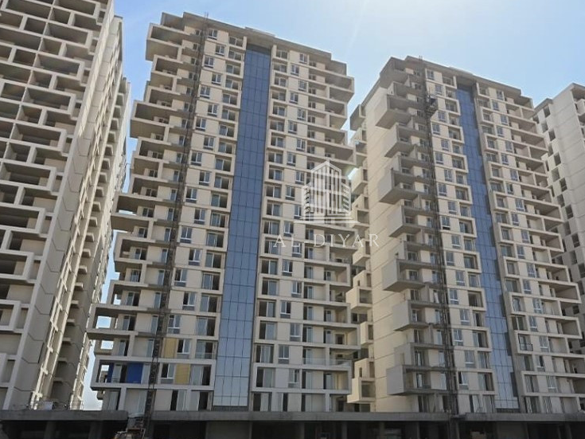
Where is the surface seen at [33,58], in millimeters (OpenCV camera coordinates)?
(-31495, -19721, 63571)

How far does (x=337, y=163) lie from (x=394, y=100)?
14.3 meters

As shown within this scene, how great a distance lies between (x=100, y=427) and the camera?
1935 inches

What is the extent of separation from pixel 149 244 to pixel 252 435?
946 inches

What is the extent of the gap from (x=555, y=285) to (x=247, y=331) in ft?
149

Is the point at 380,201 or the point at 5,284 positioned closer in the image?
the point at 5,284

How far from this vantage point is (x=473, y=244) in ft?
228

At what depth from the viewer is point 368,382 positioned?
6831 centimetres

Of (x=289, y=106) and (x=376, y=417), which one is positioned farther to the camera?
(x=289, y=106)

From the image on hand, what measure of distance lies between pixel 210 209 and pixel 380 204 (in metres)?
26.4

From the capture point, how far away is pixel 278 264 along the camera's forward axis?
62.3 m

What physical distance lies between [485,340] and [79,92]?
196ft

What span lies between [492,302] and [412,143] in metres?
25.6

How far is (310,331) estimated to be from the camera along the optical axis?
2391 inches

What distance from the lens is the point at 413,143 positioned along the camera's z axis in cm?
7479

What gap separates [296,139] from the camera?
70.8 metres

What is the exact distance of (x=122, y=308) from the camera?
5519 centimetres

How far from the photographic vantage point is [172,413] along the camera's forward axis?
167 ft

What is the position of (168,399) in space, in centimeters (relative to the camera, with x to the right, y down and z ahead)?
(-1254, 1829, 5324)

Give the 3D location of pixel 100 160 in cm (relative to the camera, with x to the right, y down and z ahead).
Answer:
(-2941, -915, 7994)

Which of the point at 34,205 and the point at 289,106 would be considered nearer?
the point at 34,205
